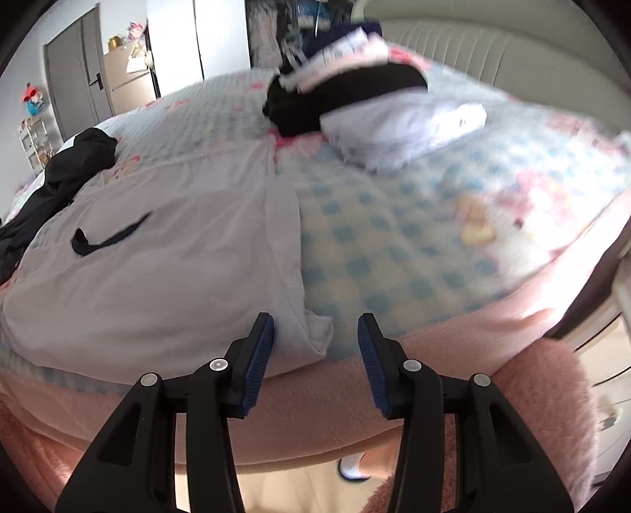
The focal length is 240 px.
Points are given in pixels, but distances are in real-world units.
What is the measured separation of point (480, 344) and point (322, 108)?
360 mm

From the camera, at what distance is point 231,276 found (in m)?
0.149

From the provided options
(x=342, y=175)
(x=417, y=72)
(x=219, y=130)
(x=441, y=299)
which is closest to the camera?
(x=441, y=299)

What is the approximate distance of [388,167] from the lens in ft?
0.784

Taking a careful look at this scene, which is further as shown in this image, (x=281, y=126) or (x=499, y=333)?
(x=281, y=126)

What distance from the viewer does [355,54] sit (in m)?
0.293

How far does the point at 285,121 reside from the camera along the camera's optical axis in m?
0.341

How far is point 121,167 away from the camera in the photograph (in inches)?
13.73

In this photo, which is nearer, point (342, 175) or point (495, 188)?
point (495, 188)

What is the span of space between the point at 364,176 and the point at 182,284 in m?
0.189

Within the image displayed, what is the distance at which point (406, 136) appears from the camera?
22.4cm

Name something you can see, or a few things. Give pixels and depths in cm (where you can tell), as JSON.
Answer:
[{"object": "blue-checked blanket", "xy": [394, 253], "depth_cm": 15.9}, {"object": "padded headboard", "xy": [493, 51]}]

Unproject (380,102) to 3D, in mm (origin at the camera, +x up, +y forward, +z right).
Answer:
(208, 269, 89)

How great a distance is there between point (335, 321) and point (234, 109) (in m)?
0.569

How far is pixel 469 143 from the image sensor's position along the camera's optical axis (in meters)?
0.201

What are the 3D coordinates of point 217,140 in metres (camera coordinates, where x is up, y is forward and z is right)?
(0.196, 0.350, -0.161)

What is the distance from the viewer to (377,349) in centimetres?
8.8

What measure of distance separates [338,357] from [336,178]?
16.4 cm
